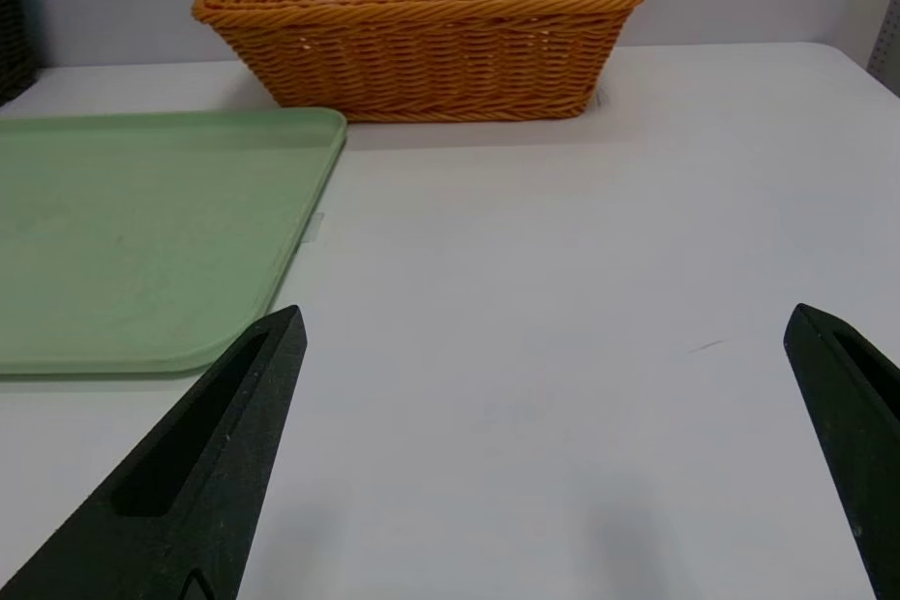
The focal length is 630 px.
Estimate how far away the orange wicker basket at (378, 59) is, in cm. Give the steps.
Physical size ≈ 24.4 cm
Edge pixels: (243, 60), (605, 60)
Apparent size = 605 - 243 = 362 px
Depth = focal length * physical size / apparent size = 630 * 24.4 / 362 = 42.5 cm
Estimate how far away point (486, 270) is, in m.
0.316
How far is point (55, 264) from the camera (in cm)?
33.2
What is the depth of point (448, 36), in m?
0.396
